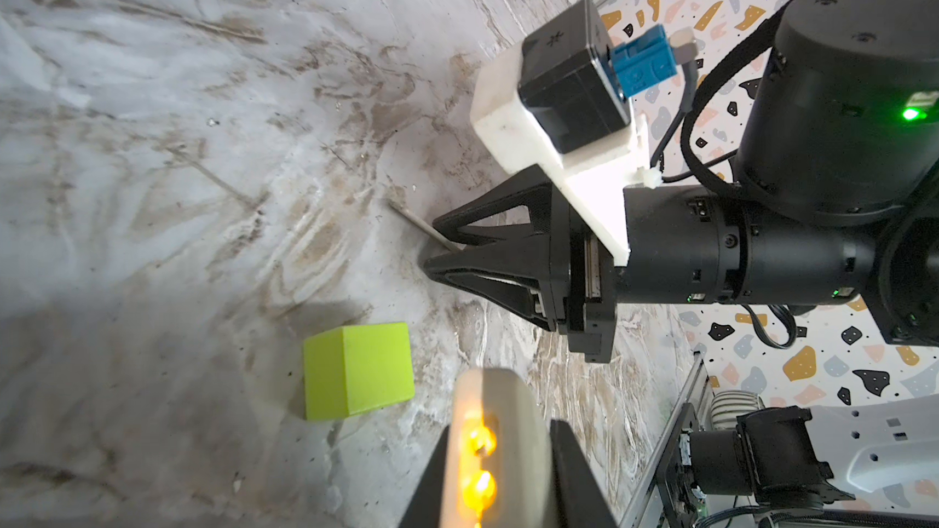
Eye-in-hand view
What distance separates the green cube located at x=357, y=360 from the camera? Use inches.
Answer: Approximately 5.4 inches.
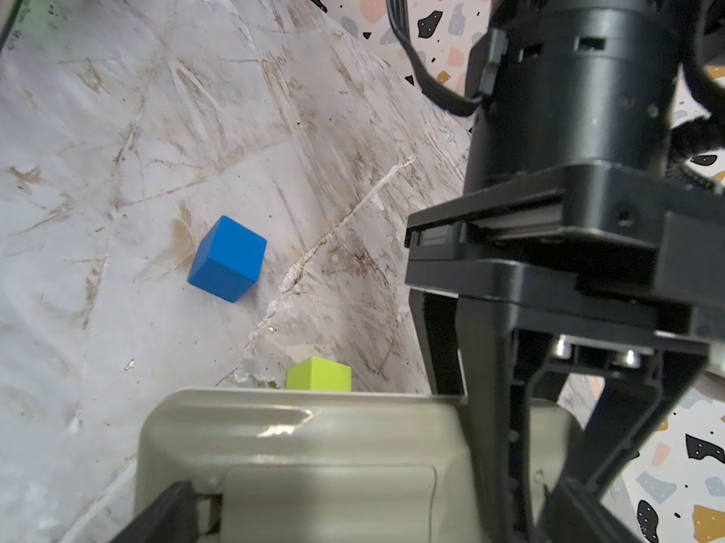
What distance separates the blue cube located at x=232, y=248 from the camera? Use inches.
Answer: Approximately 8.7 inches.
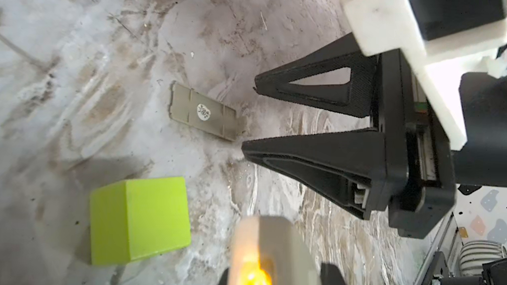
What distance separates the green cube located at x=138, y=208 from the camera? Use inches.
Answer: Approximately 5.4 inches.
